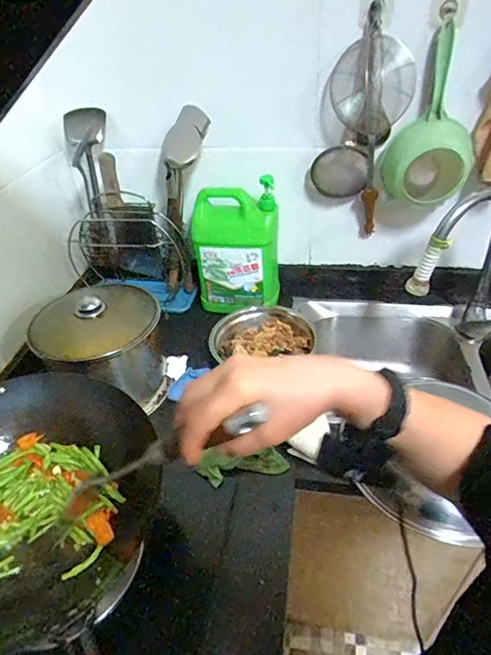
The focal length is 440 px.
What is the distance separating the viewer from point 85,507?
593 mm

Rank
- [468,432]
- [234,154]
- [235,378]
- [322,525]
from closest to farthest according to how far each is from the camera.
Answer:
[235,378], [468,432], [322,525], [234,154]

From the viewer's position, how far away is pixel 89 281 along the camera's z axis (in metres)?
1.122

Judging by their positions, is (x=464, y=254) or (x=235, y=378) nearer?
(x=235, y=378)

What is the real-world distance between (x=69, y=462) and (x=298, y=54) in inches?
33.31

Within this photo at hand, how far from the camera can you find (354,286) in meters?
1.106

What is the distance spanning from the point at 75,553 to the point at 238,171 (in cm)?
94.2

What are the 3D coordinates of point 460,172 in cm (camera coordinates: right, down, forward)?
(43.5, -31.4, 88.3)

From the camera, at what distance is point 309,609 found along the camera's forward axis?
3.863 ft

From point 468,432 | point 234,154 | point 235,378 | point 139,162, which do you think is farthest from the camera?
point 234,154

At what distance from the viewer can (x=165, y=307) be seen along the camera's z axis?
105.8cm

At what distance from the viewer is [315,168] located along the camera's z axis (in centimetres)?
92.1

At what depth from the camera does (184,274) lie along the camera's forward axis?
106.1cm

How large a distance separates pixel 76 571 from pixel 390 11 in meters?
1.040

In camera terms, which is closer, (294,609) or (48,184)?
(48,184)

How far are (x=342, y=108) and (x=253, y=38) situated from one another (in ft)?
0.794

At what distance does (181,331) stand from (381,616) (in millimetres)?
886

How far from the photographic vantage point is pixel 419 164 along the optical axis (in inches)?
34.33

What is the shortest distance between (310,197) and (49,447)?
745 mm

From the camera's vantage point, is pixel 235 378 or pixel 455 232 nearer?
pixel 235 378

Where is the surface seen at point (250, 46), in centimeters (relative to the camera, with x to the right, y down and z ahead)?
(1.0, -58.0, 90.1)

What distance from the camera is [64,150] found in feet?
3.246

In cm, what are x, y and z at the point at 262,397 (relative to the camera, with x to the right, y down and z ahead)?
(1.3, 5.2, 32.7)
